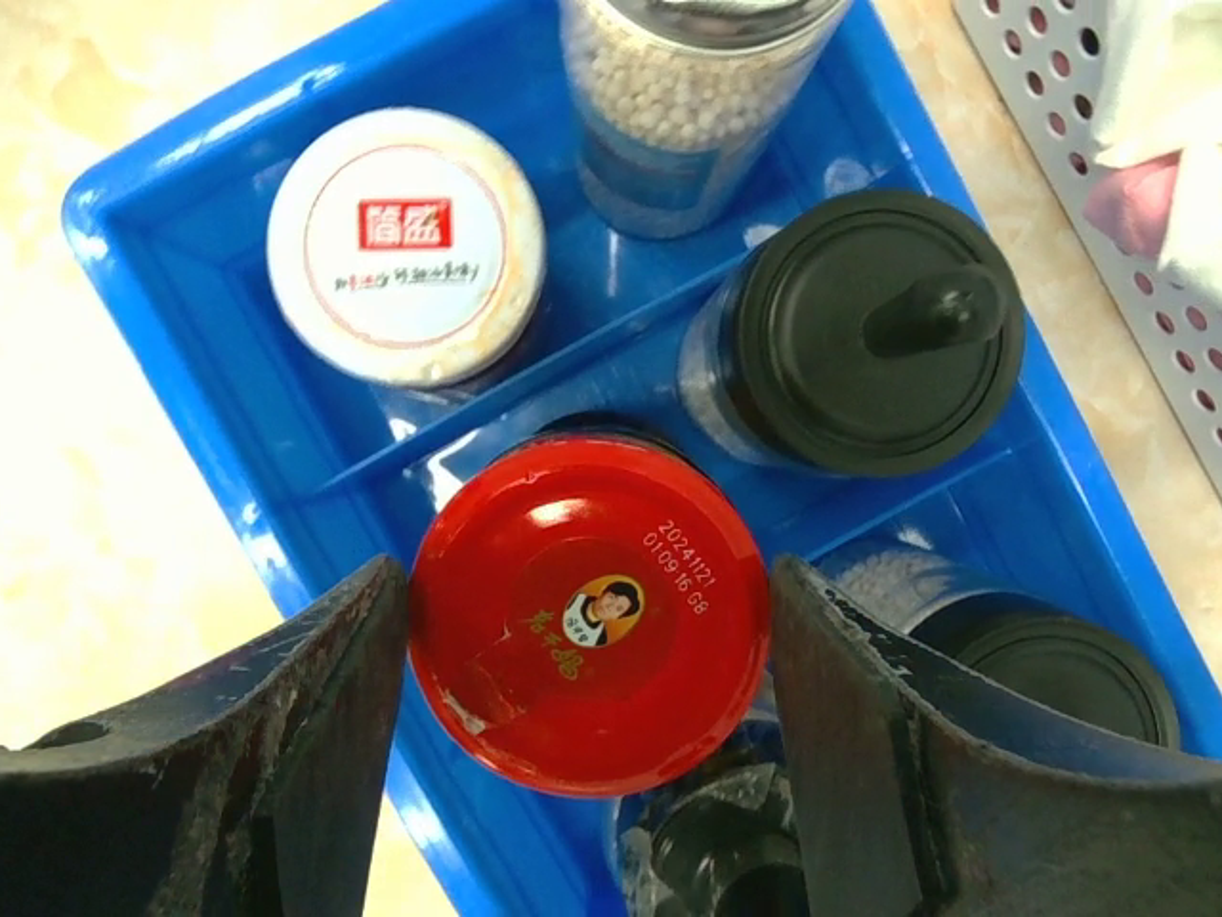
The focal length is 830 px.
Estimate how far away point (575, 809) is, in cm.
28.7
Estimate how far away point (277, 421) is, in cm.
23.4
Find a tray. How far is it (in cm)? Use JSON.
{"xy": [302, 440], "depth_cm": 24.5}
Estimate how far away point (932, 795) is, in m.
0.077
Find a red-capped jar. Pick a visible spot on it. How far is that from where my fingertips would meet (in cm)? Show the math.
Where the fingertips would meet: pixel (593, 578), depth ≈ 14.9 cm
Red-capped jar: pixel (589, 572), depth ≈ 14.2 cm
Ahead = object depth − fingertip depth = 14.2 − 14.9 = -0.7 cm
Right of the fingertips ≈ -0.1 cm
Down from the fingertips ≈ -0.2 cm
Distance = √(ahead² + right² + down²) = √((-0.7)² + (-0.1)² + (-0.2)²) = 0.7 cm
